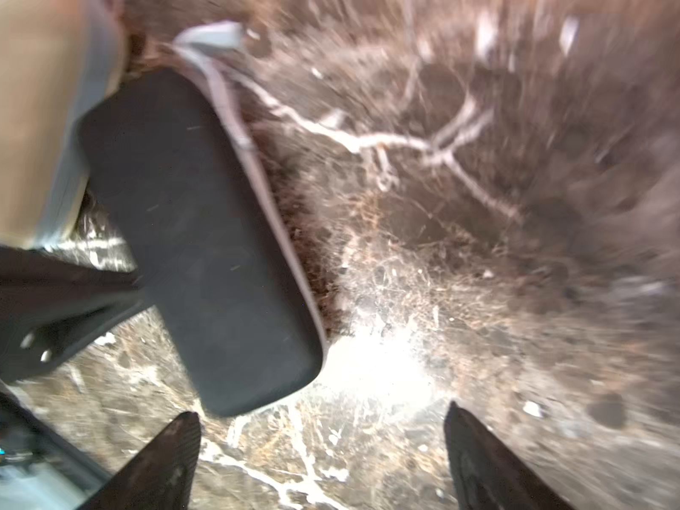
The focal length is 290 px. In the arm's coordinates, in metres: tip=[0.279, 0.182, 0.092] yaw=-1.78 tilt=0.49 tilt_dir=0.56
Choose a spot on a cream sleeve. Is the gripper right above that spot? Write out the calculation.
Cream sleeve: pixel (24, 132)
Going straight down, the gripper lands at: (374, 338)
Error right in the picture ~ -0.222 m
Error up in the picture ~ 0.117 m
Picture right, in the arm's axes = (cos(yaw), sin(yaw)) = (cos(-1.78), sin(-1.78)) = (-0.208, -0.978)
Picture up, in the arm's axes = (-sin(yaw), cos(yaw)) = (0.978, -0.208)
Move = error right * picture right + error up * picture up = -0.222 * (-0.208, -0.978) + 0.117 * (0.978, -0.208) = (0.161, 0.193) m
Target = tip + move = (0.279, 0.182) + (0.161, 0.193) = (0.440, 0.375) m
Length of the move = sqrt(0.161**2 + 0.193**2) = 0.251 m
Lined up (within 0.02 m)? 0.251 >= 0.02, so no
